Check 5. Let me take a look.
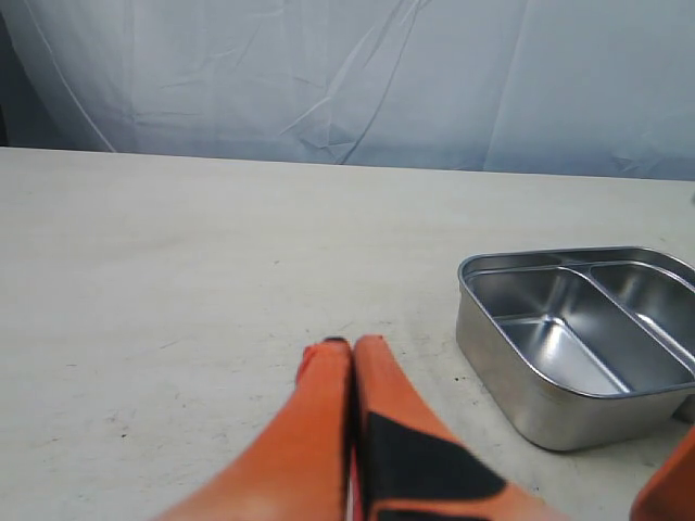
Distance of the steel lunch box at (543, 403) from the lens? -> Looks like 319 millimeters.
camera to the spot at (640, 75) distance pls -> I'd estimate 761 millimeters.
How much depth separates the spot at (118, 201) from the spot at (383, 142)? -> Approximately 212 millimeters.
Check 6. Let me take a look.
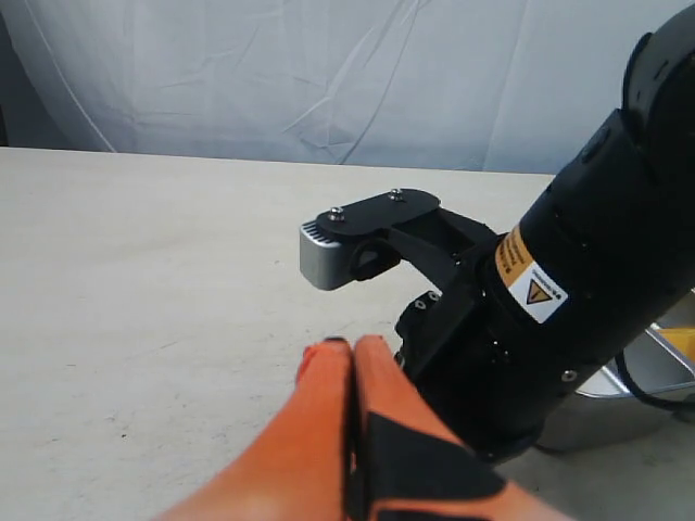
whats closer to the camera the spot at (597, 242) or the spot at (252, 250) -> The spot at (597, 242) is closest.
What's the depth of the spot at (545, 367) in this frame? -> Maybe 193 millimeters.
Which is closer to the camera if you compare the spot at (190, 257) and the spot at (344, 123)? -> It looks like the spot at (190, 257) is nearer.
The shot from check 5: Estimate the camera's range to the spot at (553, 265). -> The depth is 445 millimeters.
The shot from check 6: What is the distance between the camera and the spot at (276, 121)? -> Estimated at 726 millimeters.
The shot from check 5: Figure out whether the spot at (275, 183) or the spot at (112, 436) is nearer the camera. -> The spot at (112, 436).
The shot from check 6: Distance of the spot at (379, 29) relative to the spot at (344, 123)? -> Looks like 129 millimeters.
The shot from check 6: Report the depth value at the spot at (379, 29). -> About 686 millimeters.
